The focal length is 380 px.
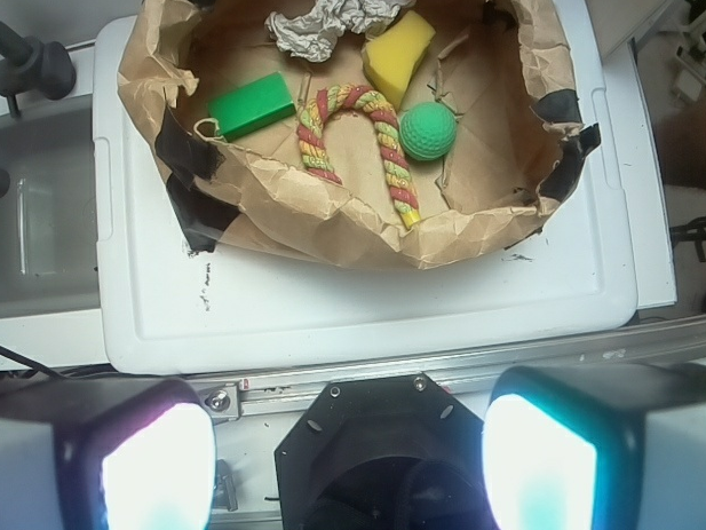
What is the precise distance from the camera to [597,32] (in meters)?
0.299

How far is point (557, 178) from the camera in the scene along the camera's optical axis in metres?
0.177

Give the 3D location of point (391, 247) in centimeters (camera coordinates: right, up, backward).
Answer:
(1.8, 0.8, -17.9)

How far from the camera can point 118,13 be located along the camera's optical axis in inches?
11.33

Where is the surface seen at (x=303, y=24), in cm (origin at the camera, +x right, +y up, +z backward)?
(-3.4, 17.0, -25.9)

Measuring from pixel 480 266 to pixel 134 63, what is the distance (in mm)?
260

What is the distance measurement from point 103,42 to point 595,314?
0.456 m

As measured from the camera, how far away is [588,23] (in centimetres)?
30.4

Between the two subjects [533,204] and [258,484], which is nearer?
[533,204]

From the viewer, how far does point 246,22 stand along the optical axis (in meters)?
0.278

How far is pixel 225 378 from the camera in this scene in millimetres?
279

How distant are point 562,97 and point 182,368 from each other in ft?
0.981

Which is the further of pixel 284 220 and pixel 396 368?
pixel 396 368

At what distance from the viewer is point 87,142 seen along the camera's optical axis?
0.293 m

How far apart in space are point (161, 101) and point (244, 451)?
0.250m

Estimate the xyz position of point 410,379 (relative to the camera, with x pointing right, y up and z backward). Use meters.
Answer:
(0.042, -0.083, -0.275)

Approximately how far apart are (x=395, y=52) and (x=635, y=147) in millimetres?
213

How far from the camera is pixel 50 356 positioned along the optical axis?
0.282m

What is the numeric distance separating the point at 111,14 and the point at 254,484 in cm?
40.2

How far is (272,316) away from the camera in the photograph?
0.921 ft
